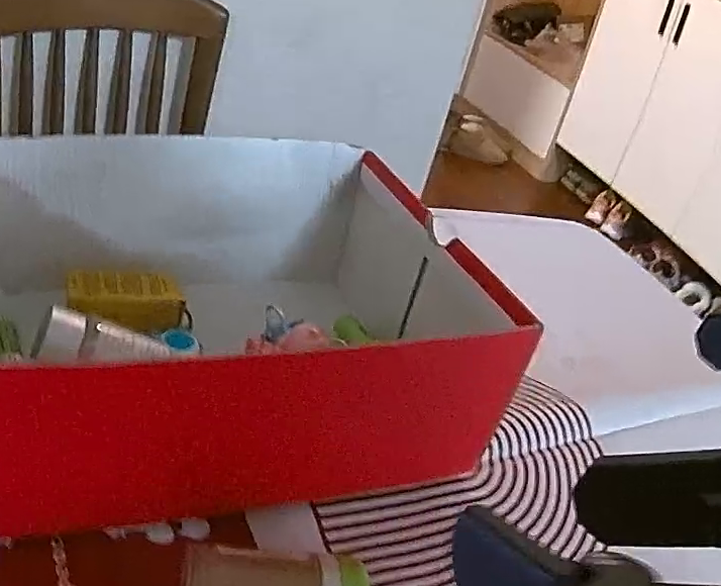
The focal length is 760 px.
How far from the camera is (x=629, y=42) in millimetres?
2451

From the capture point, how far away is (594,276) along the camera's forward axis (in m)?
0.69

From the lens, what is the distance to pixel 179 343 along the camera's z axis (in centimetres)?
43.2

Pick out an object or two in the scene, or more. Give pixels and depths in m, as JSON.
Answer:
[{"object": "red box", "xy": [231, 438], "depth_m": 0.318}]

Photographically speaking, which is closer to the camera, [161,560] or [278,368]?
[278,368]

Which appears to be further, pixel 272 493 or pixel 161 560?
pixel 272 493

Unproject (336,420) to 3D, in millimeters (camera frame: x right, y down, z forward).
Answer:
(-10, 58, 340)

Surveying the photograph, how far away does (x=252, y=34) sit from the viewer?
1.20 m

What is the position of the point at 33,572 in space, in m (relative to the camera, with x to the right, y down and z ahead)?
(-0.143, 0.126, 0.299)

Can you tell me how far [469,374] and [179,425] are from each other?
0.14 m

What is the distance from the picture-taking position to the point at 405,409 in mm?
356

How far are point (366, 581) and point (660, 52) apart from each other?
2.46 m

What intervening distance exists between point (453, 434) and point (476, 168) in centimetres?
256.1

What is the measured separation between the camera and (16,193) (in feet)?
1.37

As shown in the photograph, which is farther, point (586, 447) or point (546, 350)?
point (546, 350)

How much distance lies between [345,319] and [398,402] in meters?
0.15

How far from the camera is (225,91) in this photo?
1244 mm

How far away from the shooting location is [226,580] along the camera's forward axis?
11.47 inches
